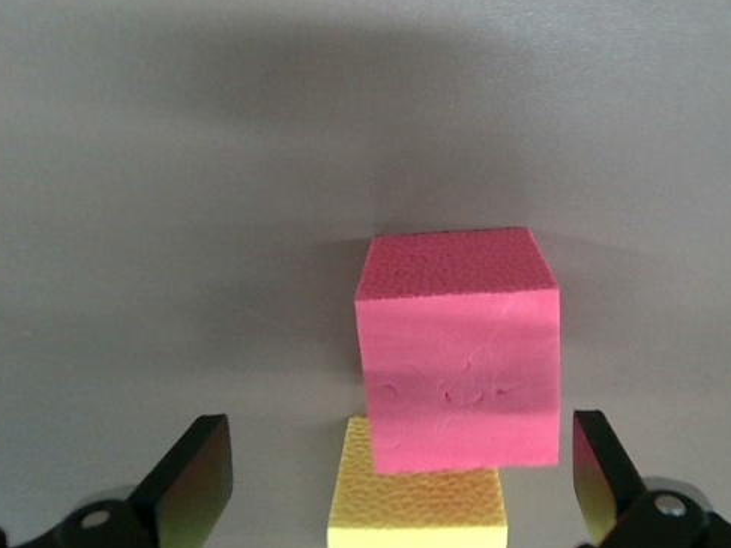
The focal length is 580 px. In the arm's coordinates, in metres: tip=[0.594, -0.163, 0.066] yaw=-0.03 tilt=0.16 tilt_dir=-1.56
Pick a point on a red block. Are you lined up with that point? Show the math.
Red block: at (457, 346)
Where the gripper would land: (404, 397)
Gap right in the image ≈ 0.016 m
Gap up in the image ≈ 0.016 m
Image right, in the arm's axes = (cos(yaw), sin(yaw)) = (cos(-0.03), sin(-0.03)) = (1.000, -0.030)
Image up, in the arm's axes = (-sin(yaw), cos(yaw)) = (0.030, 1.000)
Move = gap right × image right + gap up × image up = 0.016 × (1.000, -0.030) + 0.016 × (0.030, 1.000) = (0.016, 0.016) m
Goal = tip + move = (0.594, -0.163) + (0.016, 0.016) = (0.610, -0.147) m
Length of the move = √(0.016² + 0.016²) = 0.023 m
Lined up (within 0.02 m)? 0.023 ≥ 0.02, so no
